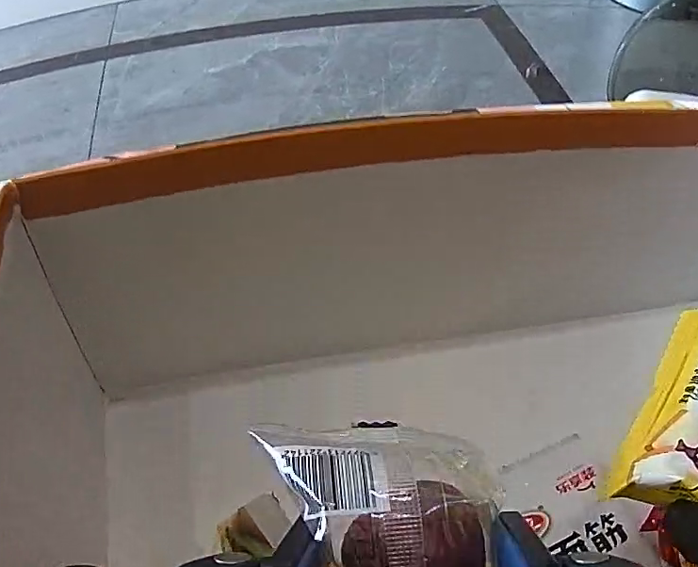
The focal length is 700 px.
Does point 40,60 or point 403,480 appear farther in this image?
point 40,60

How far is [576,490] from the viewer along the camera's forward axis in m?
0.235

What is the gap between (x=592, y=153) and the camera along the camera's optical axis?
0.227 metres

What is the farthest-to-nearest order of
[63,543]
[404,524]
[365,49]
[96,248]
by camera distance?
[365,49] → [96,248] → [63,543] → [404,524]

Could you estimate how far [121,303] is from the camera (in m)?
0.240

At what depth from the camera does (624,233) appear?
259 millimetres

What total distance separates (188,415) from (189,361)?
2.2cm

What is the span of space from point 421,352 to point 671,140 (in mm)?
131

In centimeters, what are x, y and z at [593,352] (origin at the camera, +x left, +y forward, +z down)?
(-10.4, 28.7, 2.9)

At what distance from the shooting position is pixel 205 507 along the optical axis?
0.245 metres

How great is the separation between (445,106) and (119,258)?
3.188 ft

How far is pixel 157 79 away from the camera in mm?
1200

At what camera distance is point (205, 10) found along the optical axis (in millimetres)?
1361

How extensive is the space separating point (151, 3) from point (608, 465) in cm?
143.6

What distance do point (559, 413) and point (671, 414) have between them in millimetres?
103

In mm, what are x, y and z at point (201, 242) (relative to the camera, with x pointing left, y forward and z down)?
(48, 227, -14)

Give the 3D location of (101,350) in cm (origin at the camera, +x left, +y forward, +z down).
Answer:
(9.5, 25.7, 2.4)

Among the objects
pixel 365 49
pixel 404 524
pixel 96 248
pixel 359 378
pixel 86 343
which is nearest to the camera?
pixel 404 524

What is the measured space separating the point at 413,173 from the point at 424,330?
0.271ft

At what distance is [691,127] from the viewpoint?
0.225 m

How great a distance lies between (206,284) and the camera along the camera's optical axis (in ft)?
0.794

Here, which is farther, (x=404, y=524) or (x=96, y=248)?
(x=96, y=248)
